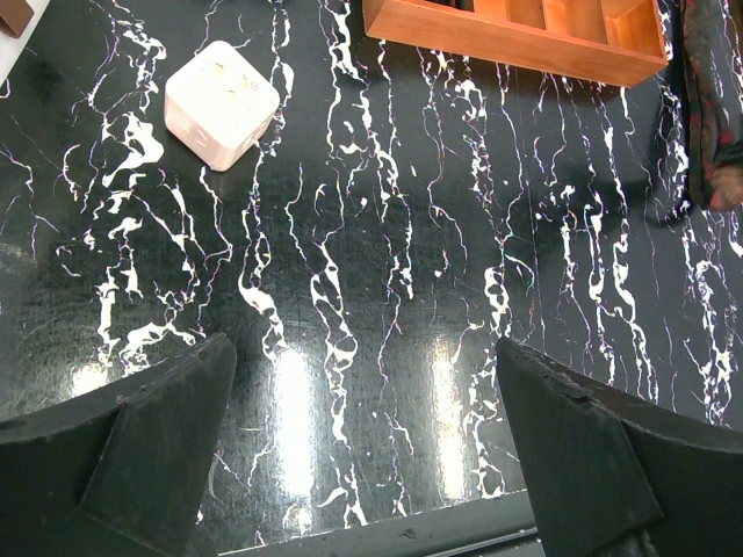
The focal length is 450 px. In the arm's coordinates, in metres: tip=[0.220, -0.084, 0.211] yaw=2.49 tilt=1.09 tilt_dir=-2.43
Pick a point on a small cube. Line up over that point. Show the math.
Small cube: pixel (221, 103)
Spot straight below the gripper: (267, 353)
Error right in the picture ≈ -0.048 m
Error up in the picture ≈ 0.156 m
Picture right, in the arm's axes = (cos(yaw), sin(yaw)) = (cos(2.49), sin(2.49)) = (-0.795, 0.606)
Picture up, in the arm's axes = (-sin(yaw), cos(yaw)) = (-0.606, -0.795)
Move = error right · picture right + error up · picture up = -0.048 · (-0.795, 0.606) + 0.156 · (-0.606, -0.795) = (-0.056, -0.153) m
New position = tip + move = (0.220, -0.084) + (-0.056, -0.153) = (0.164, -0.237) m
Length of the move = √((-0.056)² + (-0.153)²) = 0.163 m
Lined up to begin with (within 0.02 m)? 0.163 ≥ 0.02, so no
